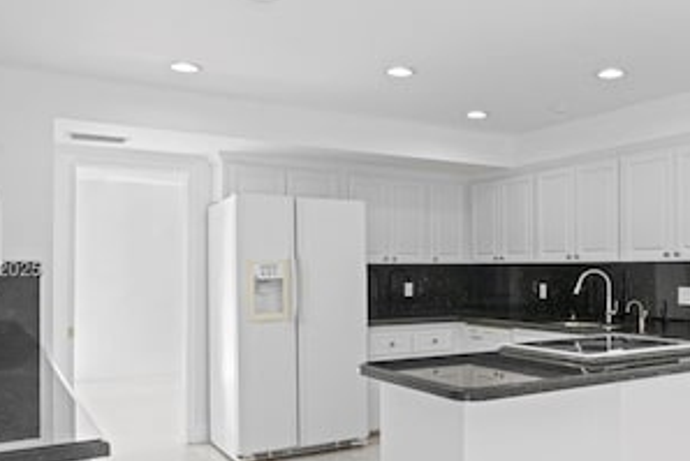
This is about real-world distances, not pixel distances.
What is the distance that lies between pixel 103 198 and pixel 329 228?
5.18 meters

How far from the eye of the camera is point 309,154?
17.1 ft

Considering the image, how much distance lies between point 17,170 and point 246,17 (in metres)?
1.67

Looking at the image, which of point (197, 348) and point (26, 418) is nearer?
point (26, 418)

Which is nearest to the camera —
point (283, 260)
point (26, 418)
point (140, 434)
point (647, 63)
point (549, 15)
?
point (26, 418)

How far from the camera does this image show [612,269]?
5081 millimetres

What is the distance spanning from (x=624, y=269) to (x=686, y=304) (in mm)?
681

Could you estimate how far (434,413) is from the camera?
8.45 ft

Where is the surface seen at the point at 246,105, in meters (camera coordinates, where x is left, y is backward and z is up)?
(0.58, -4.74, 0.78)

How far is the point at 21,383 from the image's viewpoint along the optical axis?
8.82 ft

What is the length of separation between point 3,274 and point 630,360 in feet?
10.6

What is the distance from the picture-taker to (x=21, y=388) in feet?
8.48

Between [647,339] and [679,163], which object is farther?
[679,163]

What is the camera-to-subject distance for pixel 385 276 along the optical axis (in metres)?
6.10

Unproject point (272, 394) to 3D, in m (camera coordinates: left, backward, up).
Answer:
(0.46, -4.91, -1.13)

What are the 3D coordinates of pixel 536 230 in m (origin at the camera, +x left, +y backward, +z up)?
(-1.55, -5.49, 0.00)

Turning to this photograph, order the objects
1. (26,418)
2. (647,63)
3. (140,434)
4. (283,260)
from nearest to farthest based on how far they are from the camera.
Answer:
(26,418) < (647,63) < (283,260) < (140,434)

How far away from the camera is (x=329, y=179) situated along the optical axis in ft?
18.7

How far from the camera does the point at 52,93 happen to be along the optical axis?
14.0 ft

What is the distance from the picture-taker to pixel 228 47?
3.66 meters

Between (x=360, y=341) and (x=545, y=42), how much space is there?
2.67 m

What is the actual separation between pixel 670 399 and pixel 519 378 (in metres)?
0.77
